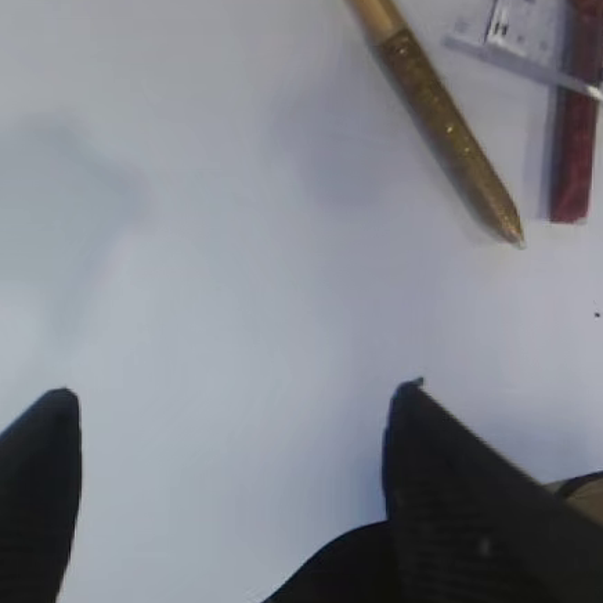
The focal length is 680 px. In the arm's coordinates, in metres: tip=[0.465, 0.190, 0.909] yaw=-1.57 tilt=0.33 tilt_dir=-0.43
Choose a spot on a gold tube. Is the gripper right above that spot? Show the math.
Gold tube: pixel (410, 67)
Going straight down, the gripper lands at: (176, 309)
Error right in the picture ~ 0.089 m
Error up in the picture ~ 0.094 m
Picture right, in the arm's axes = (cos(yaw), sin(yaw)) = (cos(-1.57), sin(-1.57)) = (0.001, -1.000)
Picture up, in the arm's axes = (-sin(yaw), cos(yaw)) = (1.000, 0.001)
Move = error right * picture right + error up * picture up = 0.089 * (0.001, -1.000) + 0.094 * (1.000, 0.001) = (0.094, -0.089) m
New position = tip + move = (0.465, 0.190) + (0.094, -0.089) = (0.559, 0.101) m
Distance to move = sqrt(0.094**2 + (-0.089)**2) = 0.129 m
Lined up (within 0.02 m)? 0.129 >= 0.02, so no
